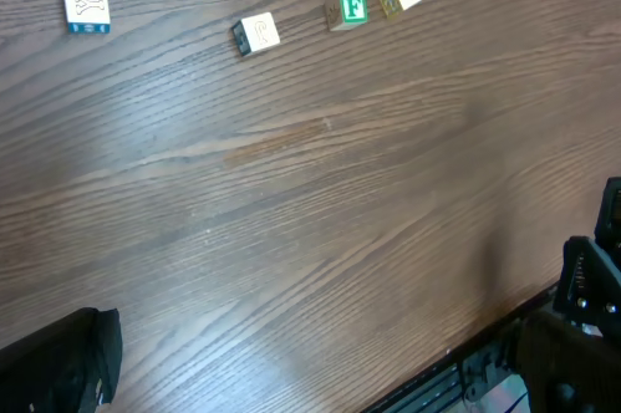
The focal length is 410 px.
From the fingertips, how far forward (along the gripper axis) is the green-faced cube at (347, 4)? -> ~14.8 inches
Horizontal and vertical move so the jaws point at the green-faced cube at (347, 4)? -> right 1.7 inches; up 2.4 inches
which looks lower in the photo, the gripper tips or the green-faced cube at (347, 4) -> the gripper tips
